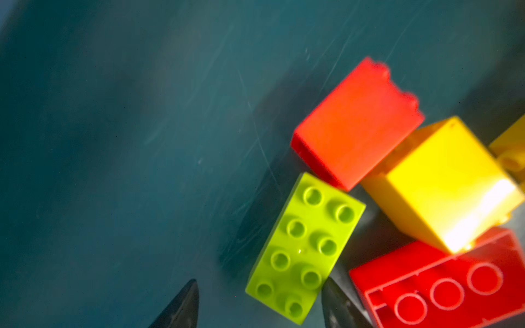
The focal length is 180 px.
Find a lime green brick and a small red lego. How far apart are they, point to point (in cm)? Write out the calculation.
Lime green brick: pixel (321, 213), depth: about 8.4 cm
Small red lego: pixel (365, 117), depth: about 7.2 cm
Gap across the image: about 4.0 cm
Depth gap = 8.4 - 7.2 = 1.2 cm
Total distance = sqrt(gap across the image^2 + depth gap^2) = sqrt(4.0^2 + 1.2^2) = 4.2 cm
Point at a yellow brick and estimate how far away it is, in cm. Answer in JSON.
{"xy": [442, 188], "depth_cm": 6.8}
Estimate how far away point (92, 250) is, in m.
0.122
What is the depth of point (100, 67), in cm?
11.8
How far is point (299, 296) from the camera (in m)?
0.087
